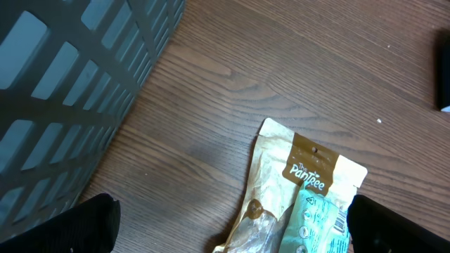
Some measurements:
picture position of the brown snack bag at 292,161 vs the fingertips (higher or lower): higher
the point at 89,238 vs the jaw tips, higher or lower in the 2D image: lower
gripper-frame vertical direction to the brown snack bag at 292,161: down
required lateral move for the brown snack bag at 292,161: right
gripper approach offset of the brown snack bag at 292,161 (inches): 6
